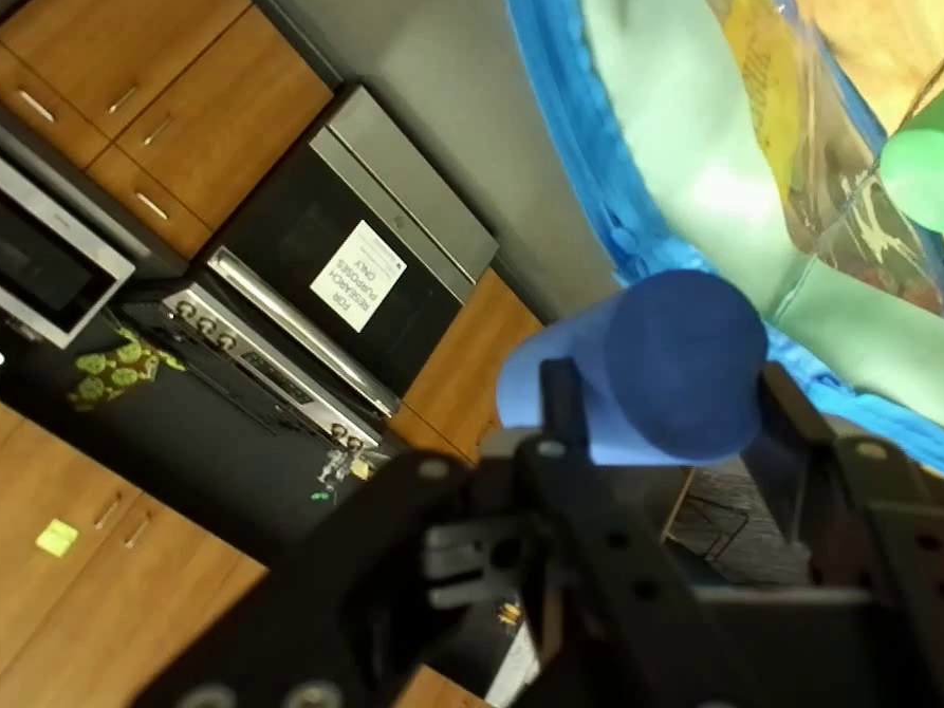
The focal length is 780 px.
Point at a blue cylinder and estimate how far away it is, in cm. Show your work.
Pixel: (664, 347)
Opposite edges: (632, 286), (632, 464)
Span in pixels = 464 − 286 = 178 px
Actual span ≈ 3.6 cm
Distance = focal length × actual span / span in pixels = 780 × 3.6 / 178 = 15.8 cm
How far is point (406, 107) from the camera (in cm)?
242.5
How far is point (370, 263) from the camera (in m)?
2.503
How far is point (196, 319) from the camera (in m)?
2.241
